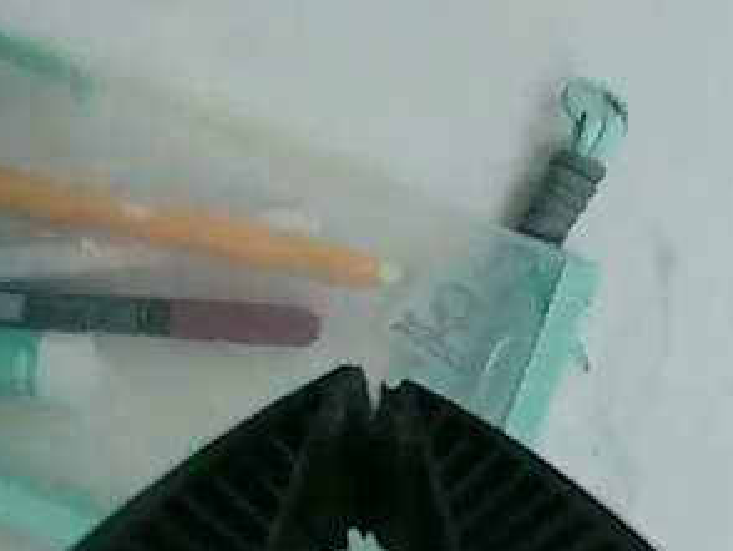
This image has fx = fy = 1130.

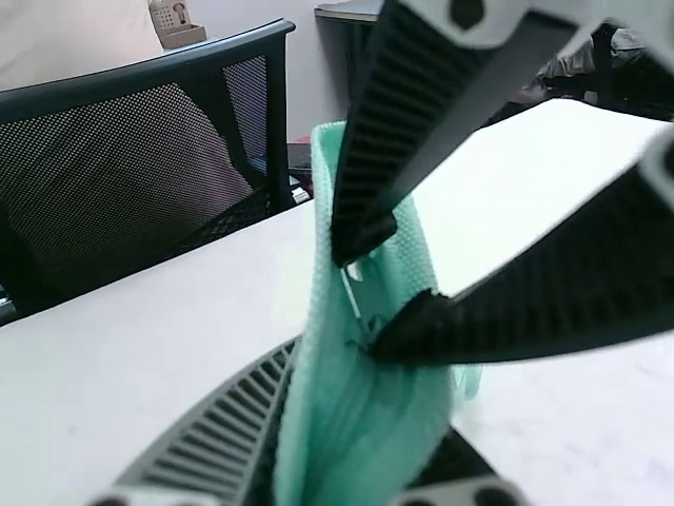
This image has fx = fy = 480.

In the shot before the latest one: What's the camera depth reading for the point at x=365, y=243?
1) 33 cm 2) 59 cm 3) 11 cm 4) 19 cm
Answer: 1
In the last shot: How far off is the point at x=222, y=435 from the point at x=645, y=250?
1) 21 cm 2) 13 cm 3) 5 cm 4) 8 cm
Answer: 4
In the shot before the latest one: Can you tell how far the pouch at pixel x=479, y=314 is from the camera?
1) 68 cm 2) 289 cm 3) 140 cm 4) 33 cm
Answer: 4
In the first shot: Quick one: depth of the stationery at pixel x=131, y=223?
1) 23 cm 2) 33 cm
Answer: 2
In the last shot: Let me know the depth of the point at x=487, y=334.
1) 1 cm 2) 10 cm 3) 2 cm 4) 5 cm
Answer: 2
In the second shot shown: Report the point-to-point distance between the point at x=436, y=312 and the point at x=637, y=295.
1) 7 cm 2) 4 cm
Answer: 2
